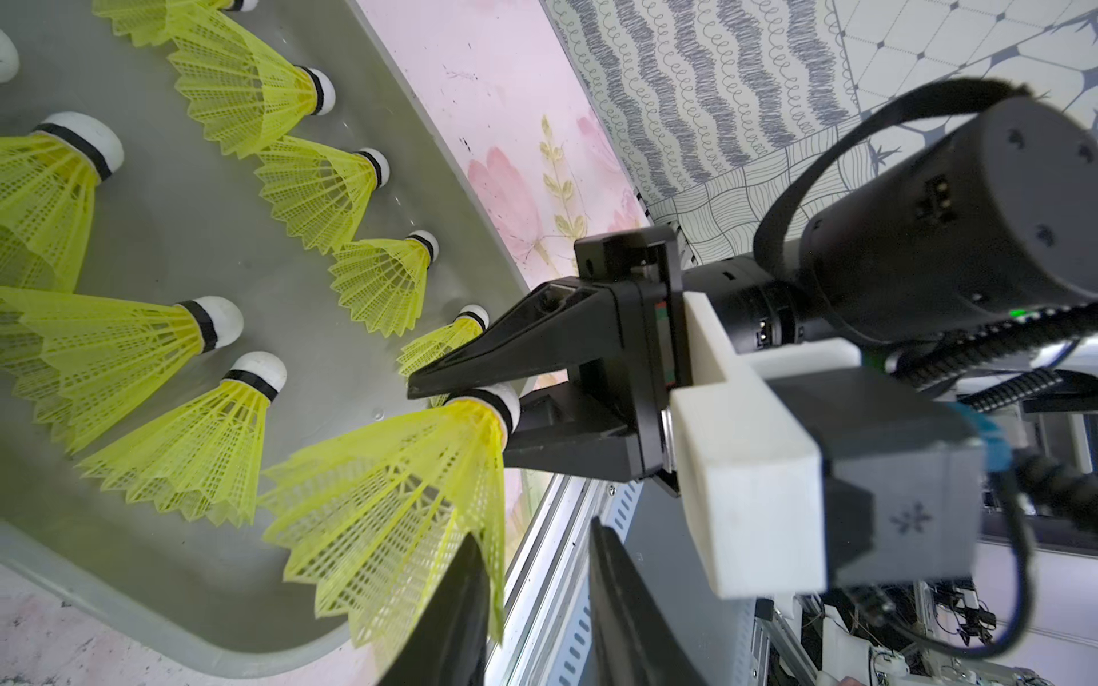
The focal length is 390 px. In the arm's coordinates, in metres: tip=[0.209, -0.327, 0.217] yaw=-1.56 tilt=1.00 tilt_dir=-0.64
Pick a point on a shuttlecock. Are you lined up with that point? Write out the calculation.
Shuttlecock: pixel (89, 353)
Spot straight below the gripper: (316, 487)
Error right in the picture: about -0.099 m
Error up in the picture: about 0.056 m
Picture right, in the arm's axes = (cos(yaw), sin(yaw)) = (cos(-1.56), sin(-1.56)) = (0.011, -1.000)
Picture up, in the arm's axes = (-sin(yaw), cos(yaw)) = (1.000, 0.011)
Move = error right * picture right + error up * picture up = -0.099 * (0.011, -1.000) + 0.056 * (1.000, 0.011) = (0.055, 0.100) m
Target = tip + move = (0.209, -0.327) + (0.055, 0.100) = (0.264, -0.227) m
Length of the move = sqrt(0.055^2 + 0.100^2) = 0.114 m
Lined up (within 0.02 m)? 0.114 >= 0.02, so no
